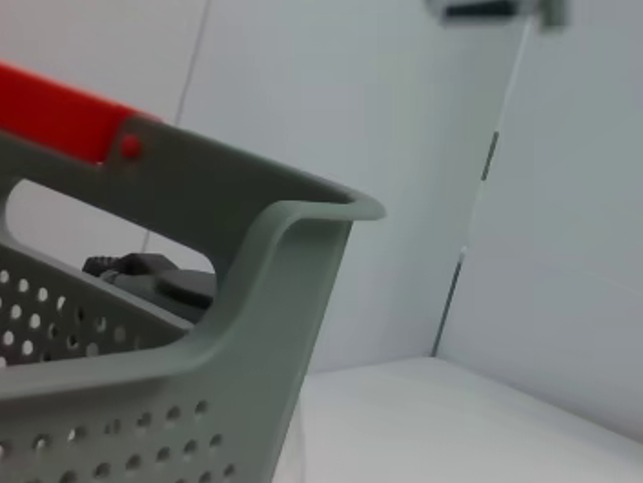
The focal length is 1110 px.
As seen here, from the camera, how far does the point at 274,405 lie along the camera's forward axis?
0.306 m

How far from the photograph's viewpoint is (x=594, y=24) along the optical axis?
90.8 centimetres

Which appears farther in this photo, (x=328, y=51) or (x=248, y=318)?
(x=328, y=51)

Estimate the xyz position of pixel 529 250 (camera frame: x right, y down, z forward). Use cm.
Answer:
(17.7, 0.8, 93.7)

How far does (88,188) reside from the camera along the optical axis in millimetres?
403

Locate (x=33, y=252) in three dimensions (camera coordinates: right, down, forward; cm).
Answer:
(-10.6, 0.4, 42.4)

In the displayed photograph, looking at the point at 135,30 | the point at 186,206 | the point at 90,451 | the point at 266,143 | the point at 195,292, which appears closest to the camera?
the point at 90,451

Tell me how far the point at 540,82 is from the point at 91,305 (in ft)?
2.008

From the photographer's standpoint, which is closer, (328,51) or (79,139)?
(79,139)

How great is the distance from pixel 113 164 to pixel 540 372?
0.610 m

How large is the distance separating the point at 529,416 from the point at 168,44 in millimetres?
437

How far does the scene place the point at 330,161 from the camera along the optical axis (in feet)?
2.508

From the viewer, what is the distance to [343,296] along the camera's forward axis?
0.834 meters

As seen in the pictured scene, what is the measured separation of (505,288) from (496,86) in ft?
0.571

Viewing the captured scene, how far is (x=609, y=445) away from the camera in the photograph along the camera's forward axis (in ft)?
2.788

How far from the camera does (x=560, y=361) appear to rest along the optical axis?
0.924 metres

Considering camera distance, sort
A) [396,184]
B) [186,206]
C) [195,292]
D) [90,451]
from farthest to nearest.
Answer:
[396,184], [195,292], [186,206], [90,451]

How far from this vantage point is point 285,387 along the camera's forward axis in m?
0.307

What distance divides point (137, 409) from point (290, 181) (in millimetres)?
112

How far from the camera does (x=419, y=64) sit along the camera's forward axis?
819 mm

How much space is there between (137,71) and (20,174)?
18.6cm

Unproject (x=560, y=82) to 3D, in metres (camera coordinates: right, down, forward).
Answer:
(0.202, -0.134, 0.923)

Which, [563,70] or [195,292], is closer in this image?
[195,292]
